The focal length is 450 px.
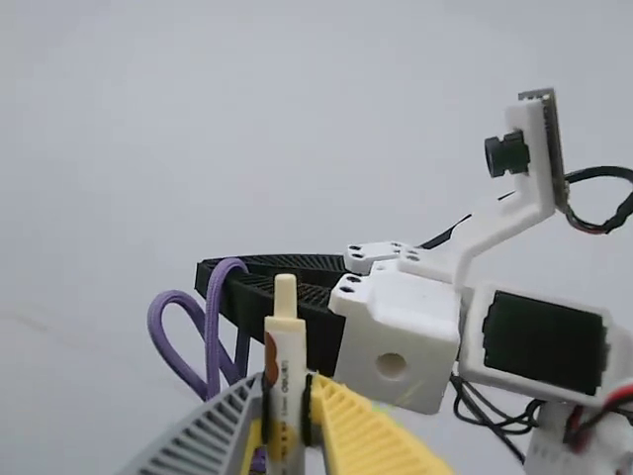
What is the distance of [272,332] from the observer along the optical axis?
11.9 centimetres

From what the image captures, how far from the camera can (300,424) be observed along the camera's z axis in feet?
0.40

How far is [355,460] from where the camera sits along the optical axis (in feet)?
0.28

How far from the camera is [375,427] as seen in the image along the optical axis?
94mm

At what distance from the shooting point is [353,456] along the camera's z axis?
8.5 cm

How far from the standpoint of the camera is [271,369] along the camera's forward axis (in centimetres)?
12.0

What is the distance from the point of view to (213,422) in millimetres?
97

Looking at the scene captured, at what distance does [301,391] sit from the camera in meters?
0.12

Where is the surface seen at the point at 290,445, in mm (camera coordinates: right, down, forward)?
(-4, 56, 119)
